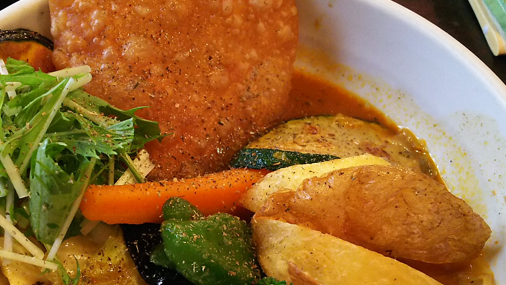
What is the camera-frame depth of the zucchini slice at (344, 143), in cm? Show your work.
Edges: (248, 144), (440, 179)
Physical size across the view ≈ 7.5 cm
Size in pixels = √((440 - 248)² + (179 - 144)²) = 195 px
Focal length ≈ 610 px
Distance from the camera = focal length × physical size / size in pixels = 610 × 7.5 / 195 = 23.5 cm
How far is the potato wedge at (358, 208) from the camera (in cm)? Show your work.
Edges: (274, 193), (478, 255)
Physical size across the view ≈ 7.3 cm
Size in pixels = √((478 - 274)² + (255 - 193)²) = 213 px
Distance from the camera = focal length × physical size / size in pixels = 610 × 7.3 / 213 = 20.9 cm
